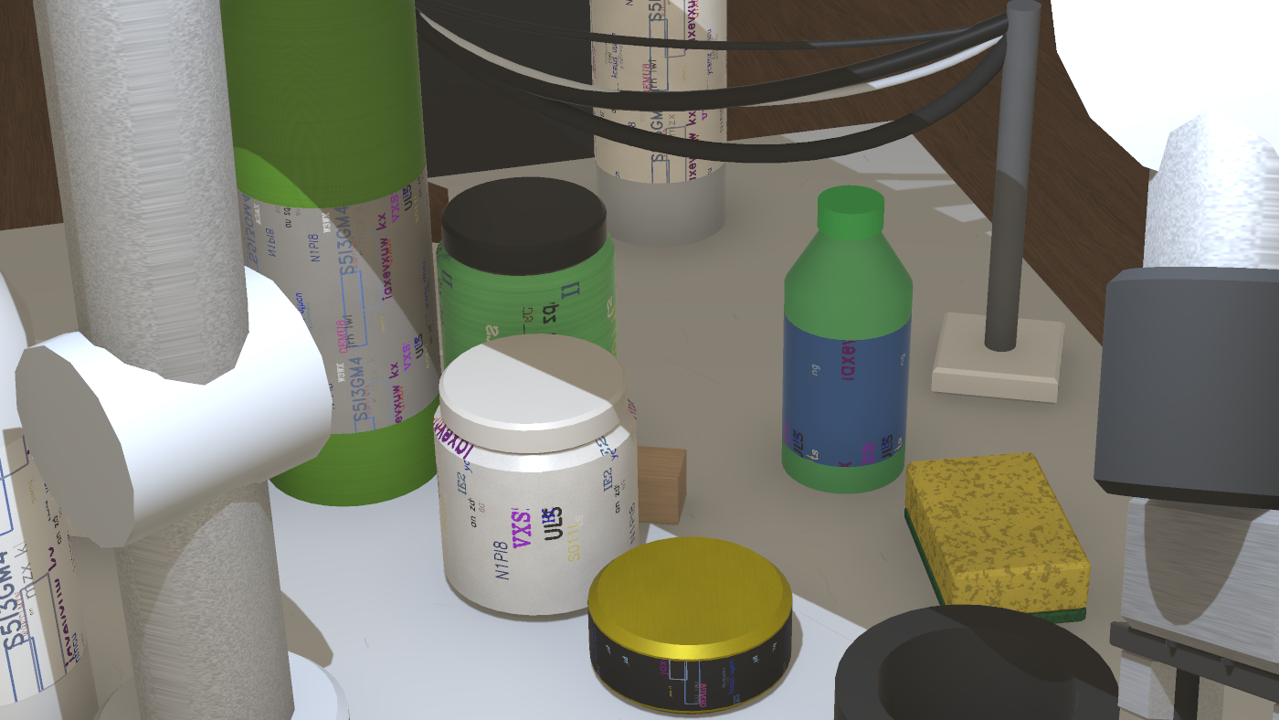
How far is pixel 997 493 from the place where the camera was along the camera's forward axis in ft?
3.276

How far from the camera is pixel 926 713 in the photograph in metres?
0.902

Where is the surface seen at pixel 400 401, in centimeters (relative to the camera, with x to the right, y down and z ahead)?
(-11.0, 1.9, 103.8)

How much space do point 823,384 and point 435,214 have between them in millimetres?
335

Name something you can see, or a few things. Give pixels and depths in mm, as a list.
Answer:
- sponge (997, 536): 969 mm
- cube (661, 484): 1026 mm

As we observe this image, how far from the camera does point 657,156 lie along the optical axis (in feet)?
4.113

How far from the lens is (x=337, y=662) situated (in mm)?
950

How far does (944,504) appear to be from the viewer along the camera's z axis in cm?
99.2

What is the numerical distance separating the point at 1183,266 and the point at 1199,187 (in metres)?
0.017

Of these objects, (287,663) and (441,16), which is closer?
(287,663)

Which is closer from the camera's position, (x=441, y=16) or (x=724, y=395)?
(x=724, y=395)

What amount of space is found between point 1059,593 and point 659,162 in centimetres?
40.2

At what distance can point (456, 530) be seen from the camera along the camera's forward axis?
0.965 metres

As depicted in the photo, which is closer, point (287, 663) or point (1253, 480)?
point (1253, 480)

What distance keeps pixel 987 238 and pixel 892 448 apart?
0.876 feet

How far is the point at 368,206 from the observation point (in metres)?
0.983

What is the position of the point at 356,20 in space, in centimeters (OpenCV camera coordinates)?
(-11.9, -14.3, 94.5)

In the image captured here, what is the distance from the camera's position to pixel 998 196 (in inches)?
43.35
